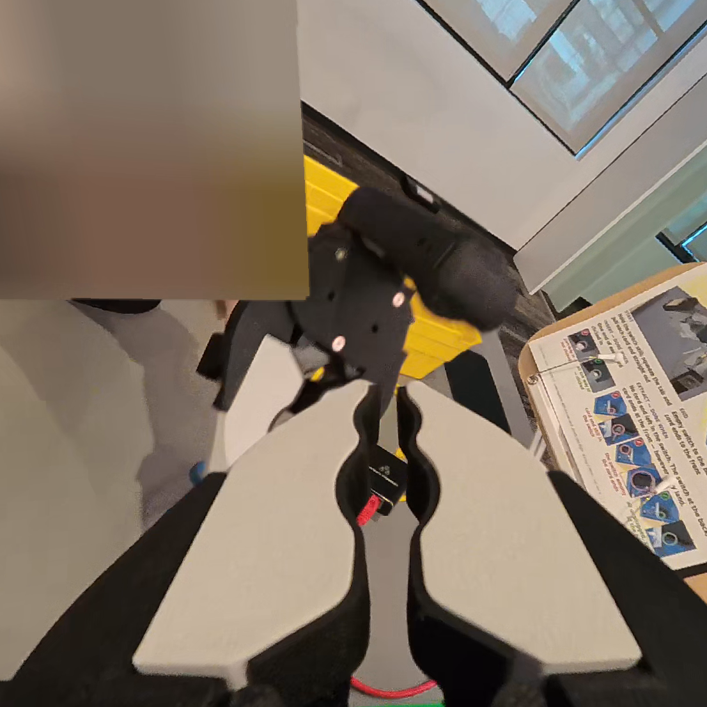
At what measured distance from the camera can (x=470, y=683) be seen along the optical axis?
0.064 meters

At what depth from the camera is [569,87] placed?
3151 millimetres

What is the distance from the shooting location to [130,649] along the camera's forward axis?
64mm

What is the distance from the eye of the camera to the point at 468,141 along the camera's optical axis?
3.258m

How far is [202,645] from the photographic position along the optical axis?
0.064 metres

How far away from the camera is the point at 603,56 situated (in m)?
3.043

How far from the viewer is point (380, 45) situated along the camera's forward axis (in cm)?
285.1

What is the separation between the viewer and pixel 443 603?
0.067m

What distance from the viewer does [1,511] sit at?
32.1cm

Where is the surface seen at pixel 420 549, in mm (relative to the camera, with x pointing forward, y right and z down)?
(76, 11, 31)
